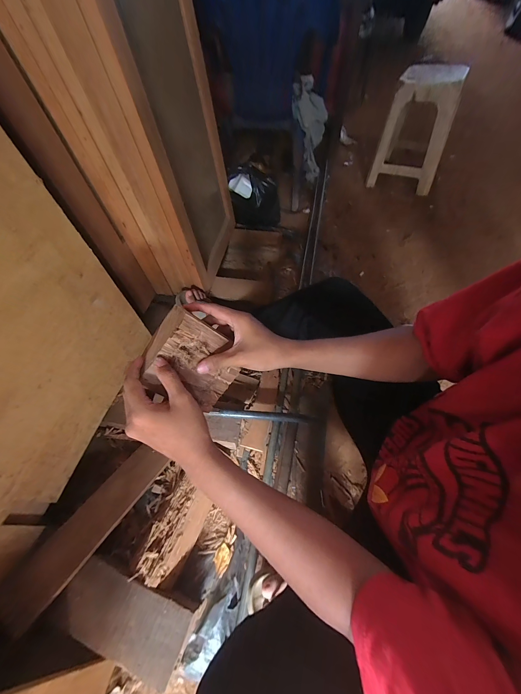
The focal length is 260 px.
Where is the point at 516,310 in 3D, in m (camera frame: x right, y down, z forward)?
(0.230, -0.033, 0.234)

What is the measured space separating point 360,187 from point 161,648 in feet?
6.77

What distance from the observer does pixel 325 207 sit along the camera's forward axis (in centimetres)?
142.6

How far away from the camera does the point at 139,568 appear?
570mm

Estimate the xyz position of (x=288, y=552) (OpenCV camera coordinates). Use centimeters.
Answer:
(3.0, 22.2, 28.0)

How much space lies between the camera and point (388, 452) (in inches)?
17.24

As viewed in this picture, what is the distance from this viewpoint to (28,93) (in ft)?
1.83

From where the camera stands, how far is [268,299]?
107.8 centimetres

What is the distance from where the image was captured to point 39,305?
56.2 centimetres

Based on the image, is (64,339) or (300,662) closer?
(300,662)

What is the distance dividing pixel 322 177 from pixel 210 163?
806 mm

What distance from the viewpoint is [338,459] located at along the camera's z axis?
0.76m

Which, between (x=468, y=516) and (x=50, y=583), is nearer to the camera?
(x=468, y=516)

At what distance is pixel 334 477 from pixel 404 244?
1234mm

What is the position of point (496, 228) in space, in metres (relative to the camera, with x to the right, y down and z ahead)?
(1.275, -0.640, 1.405)

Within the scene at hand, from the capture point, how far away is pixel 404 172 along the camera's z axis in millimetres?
1421

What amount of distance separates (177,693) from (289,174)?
2153 mm

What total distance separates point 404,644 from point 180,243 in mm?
927

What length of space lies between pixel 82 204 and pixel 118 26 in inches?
15.75

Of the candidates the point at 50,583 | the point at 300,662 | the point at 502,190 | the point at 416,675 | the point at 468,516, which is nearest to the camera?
the point at 416,675

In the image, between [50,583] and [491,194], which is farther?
[491,194]

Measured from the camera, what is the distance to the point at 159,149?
666 mm

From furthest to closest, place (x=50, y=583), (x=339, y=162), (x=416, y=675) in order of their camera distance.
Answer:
1. (x=339, y=162)
2. (x=50, y=583)
3. (x=416, y=675)
